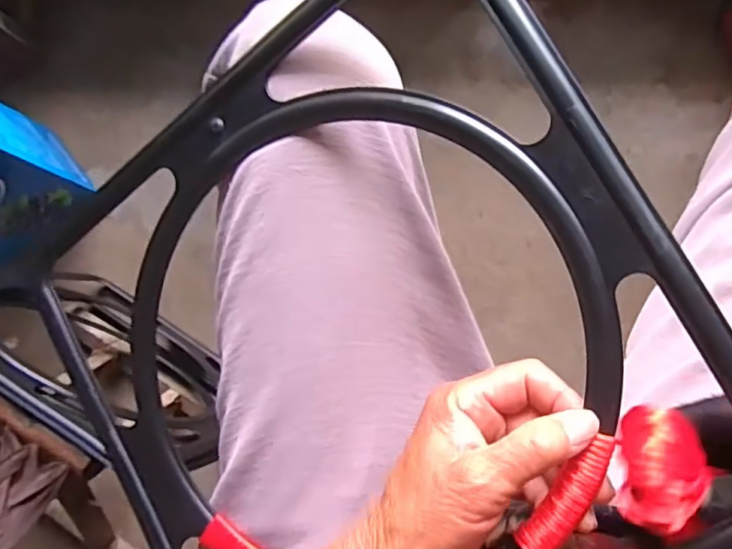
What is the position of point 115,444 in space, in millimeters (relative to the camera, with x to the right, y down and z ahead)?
(-142, 101, 370)

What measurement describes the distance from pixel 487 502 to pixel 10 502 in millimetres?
480

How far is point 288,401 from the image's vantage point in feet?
1.034

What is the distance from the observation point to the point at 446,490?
238mm

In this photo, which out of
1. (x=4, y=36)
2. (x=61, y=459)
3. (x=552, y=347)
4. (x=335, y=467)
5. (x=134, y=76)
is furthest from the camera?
(x=134, y=76)

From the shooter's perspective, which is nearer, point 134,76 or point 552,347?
point 552,347

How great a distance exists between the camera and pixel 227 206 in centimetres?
34.1

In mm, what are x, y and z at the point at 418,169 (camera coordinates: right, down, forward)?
(34, -61, 360)

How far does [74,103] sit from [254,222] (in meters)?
0.783

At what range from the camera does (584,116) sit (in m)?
0.255

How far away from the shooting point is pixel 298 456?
31.2cm

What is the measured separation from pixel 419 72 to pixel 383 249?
0.638m

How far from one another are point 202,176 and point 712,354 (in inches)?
10.79

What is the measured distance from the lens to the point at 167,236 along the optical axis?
0.357 meters

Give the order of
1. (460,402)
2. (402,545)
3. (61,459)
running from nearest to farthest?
(402,545) → (460,402) → (61,459)

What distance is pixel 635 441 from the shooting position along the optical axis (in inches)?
9.13

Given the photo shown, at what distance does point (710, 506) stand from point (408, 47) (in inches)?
31.01

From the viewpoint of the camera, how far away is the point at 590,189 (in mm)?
254

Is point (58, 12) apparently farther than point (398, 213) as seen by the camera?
Yes

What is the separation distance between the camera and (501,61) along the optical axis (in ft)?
2.768

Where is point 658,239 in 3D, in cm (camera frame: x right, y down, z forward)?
(12.5, -1.5, 23.9)

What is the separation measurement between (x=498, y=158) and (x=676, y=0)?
70.4 cm
